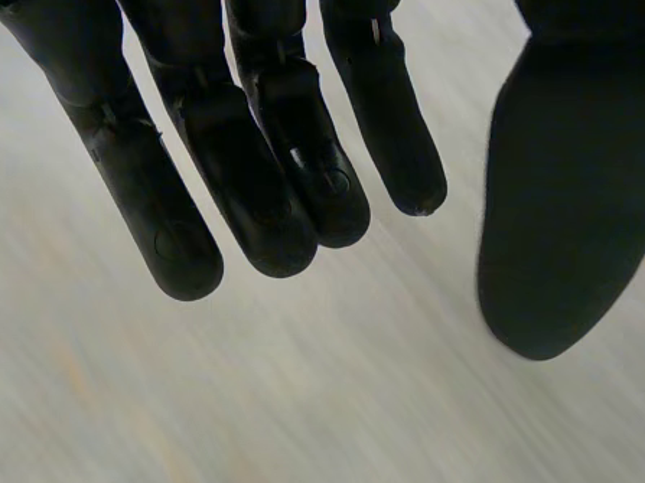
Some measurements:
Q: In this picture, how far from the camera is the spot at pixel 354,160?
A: Maybe 65.7 centimeters.
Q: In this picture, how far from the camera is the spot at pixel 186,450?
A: Maybe 55.4 centimeters.
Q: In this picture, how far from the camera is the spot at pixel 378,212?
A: Maybe 62.6 centimeters.
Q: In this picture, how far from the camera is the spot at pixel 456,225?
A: Maybe 61.0 centimeters.
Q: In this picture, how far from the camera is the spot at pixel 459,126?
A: Maybe 65.3 centimeters.
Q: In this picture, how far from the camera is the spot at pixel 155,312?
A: Maybe 61.0 centimeters.
